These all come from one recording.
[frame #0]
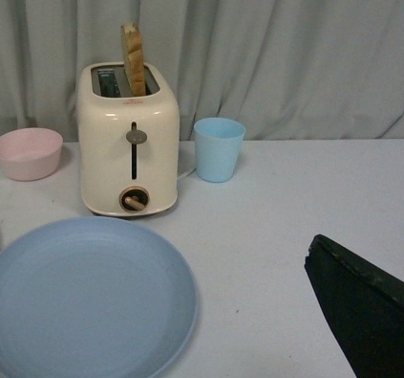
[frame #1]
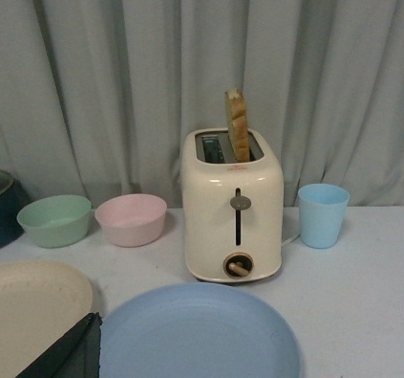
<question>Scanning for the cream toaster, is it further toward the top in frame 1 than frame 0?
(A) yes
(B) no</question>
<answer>(B)</answer>
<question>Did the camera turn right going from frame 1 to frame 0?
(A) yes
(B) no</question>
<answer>(A)</answer>
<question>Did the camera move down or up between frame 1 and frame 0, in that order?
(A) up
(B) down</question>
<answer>(B)</answer>
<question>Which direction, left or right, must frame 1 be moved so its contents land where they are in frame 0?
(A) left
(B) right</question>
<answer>(A)</answer>
